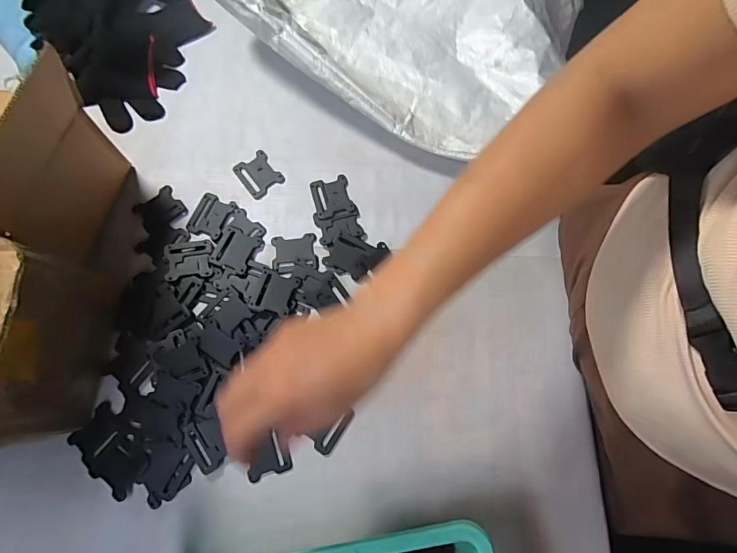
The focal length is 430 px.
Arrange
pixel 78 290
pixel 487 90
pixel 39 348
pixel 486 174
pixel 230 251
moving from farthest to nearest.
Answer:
pixel 487 90
pixel 230 251
pixel 78 290
pixel 39 348
pixel 486 174

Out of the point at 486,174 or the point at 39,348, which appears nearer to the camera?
the point at 486,174

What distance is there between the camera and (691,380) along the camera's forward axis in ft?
0.944

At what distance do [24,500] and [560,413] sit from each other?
0.530 metres

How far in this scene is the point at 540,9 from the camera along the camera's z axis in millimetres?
537

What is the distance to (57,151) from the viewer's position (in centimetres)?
40.6

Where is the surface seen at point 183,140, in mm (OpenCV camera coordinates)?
(-226, -166, 522)

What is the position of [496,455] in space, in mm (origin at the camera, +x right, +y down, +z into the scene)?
(128, 180, 429)

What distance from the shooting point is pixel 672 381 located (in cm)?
29.9

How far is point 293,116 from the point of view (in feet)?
1.735

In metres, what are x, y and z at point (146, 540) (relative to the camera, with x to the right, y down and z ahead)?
(-0.209, 0.249, 0.403)

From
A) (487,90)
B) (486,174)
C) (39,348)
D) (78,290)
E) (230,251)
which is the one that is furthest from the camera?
(487,90)

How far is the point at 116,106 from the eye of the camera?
1.759ft

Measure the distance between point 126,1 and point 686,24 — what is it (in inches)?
25.12

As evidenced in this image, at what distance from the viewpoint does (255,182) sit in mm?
510

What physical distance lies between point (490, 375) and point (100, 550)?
1.348 feet

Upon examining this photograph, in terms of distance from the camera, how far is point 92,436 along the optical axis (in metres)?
0.431

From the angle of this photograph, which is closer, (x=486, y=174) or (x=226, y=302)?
(x=486, y=174)

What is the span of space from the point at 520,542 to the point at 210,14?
717 millimetres

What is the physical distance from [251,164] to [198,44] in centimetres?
19.8

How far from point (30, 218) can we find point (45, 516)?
282mm

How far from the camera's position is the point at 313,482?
0.421 meters

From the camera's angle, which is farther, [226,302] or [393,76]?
[393,76]
